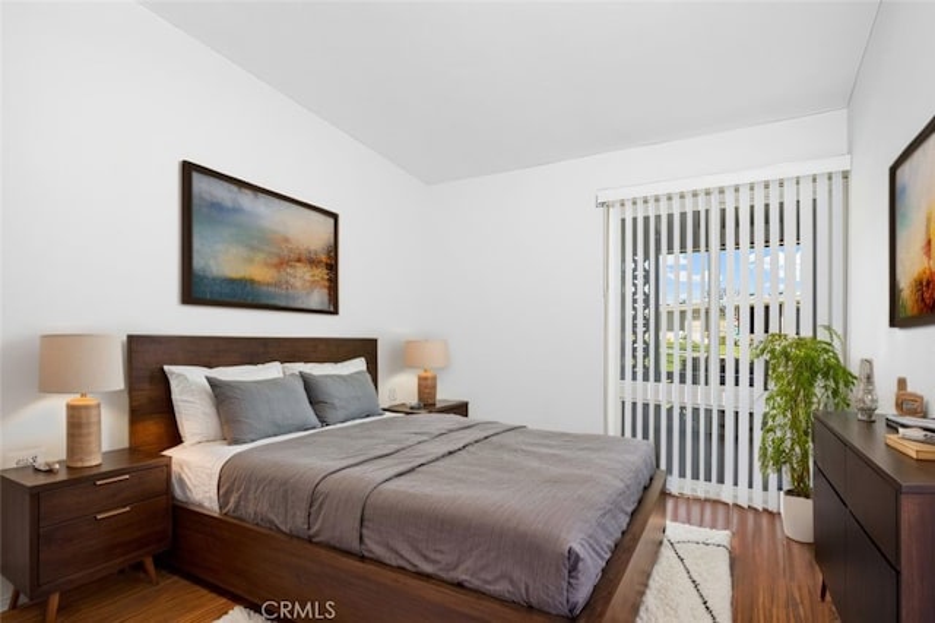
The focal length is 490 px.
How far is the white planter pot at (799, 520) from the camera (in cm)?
294.3
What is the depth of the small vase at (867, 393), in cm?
209.5
